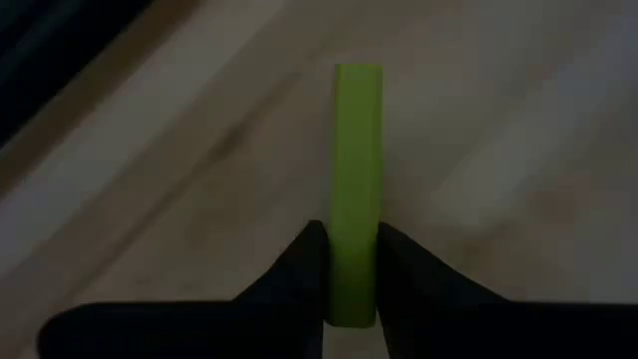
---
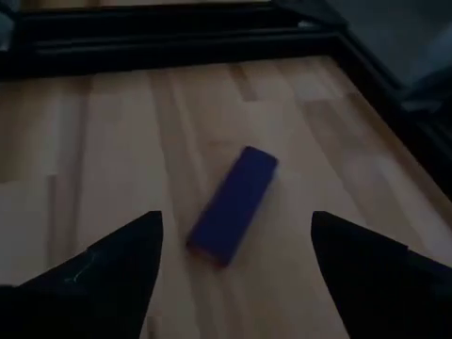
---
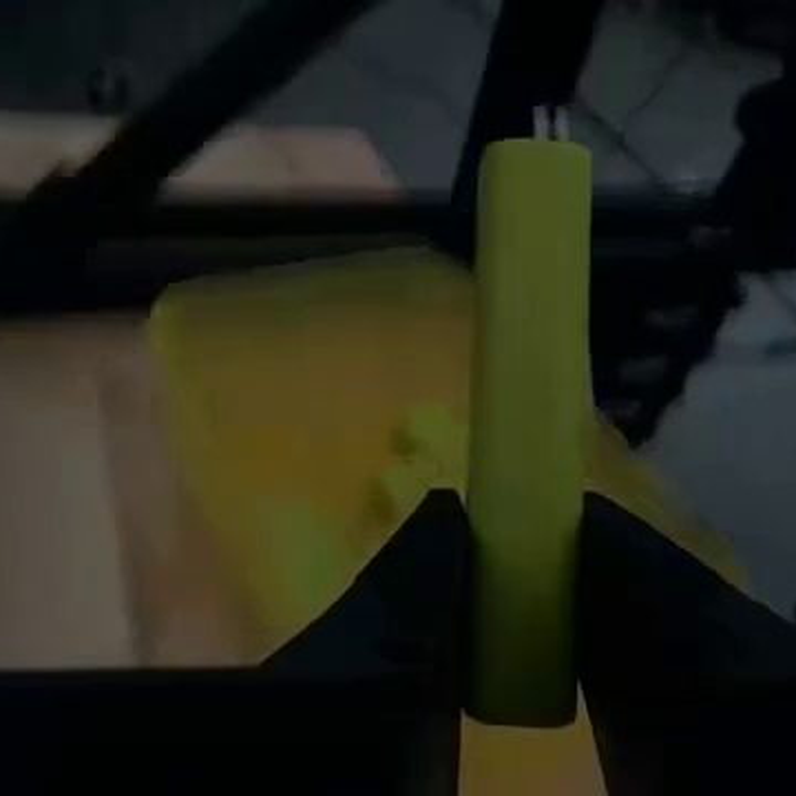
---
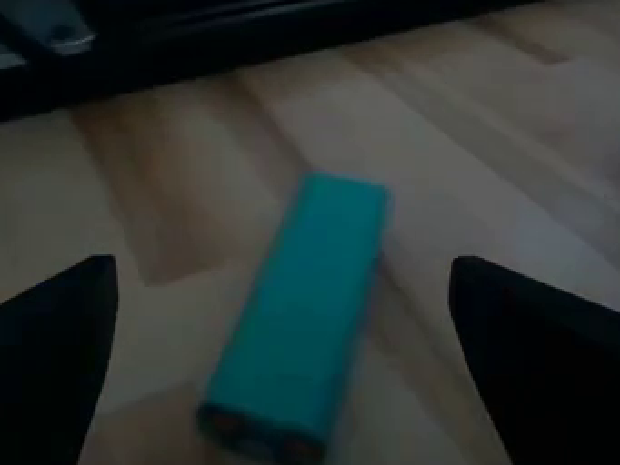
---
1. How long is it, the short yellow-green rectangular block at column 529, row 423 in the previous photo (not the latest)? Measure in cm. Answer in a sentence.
I make the short yellow-green rectangular block at column 529, row 423 in the previous photo (not the latest) about 7.5cm.
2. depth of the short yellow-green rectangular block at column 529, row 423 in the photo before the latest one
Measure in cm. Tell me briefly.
Roughly 8.8cm from the viewpoint.
